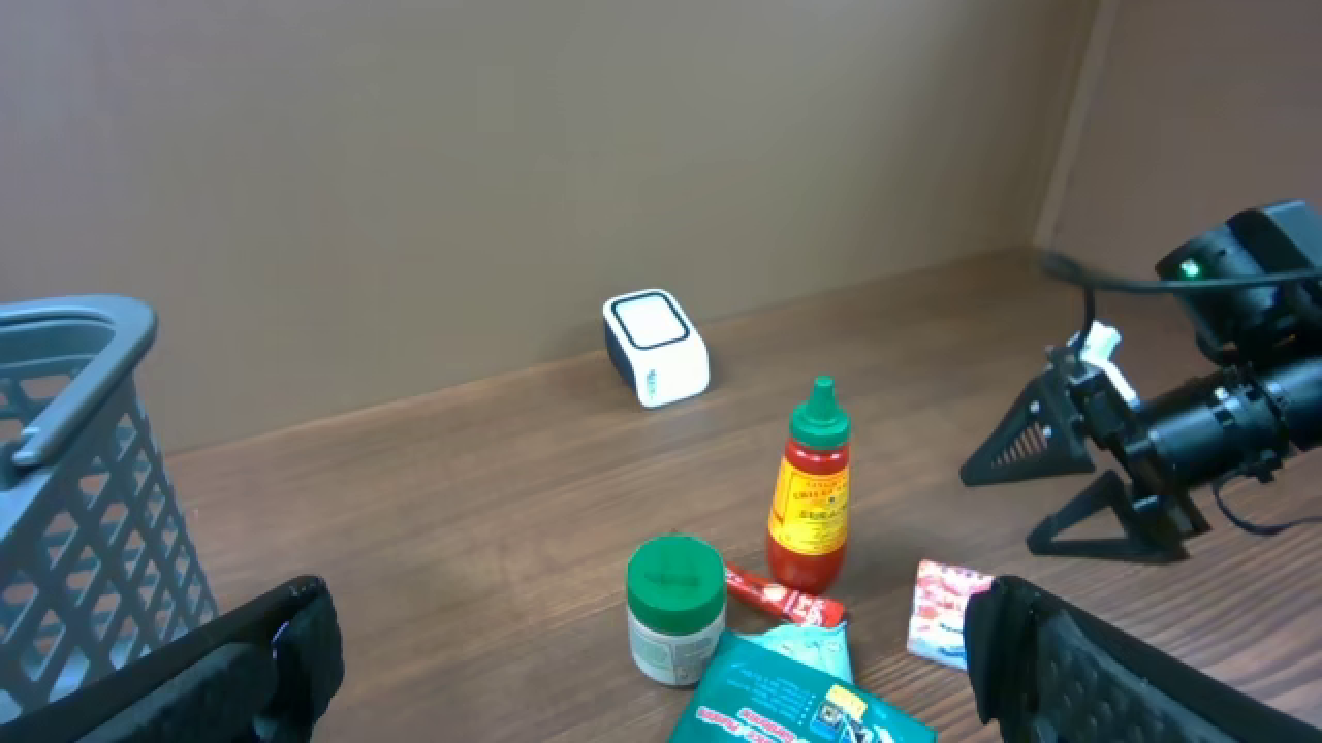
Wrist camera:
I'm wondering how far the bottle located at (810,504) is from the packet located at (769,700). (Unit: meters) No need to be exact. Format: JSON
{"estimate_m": 0.13}
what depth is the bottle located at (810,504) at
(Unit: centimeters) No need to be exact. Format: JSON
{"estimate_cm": 47}
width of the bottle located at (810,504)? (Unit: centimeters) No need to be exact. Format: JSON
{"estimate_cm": 5}
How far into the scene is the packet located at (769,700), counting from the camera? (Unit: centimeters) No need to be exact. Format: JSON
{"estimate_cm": 39}
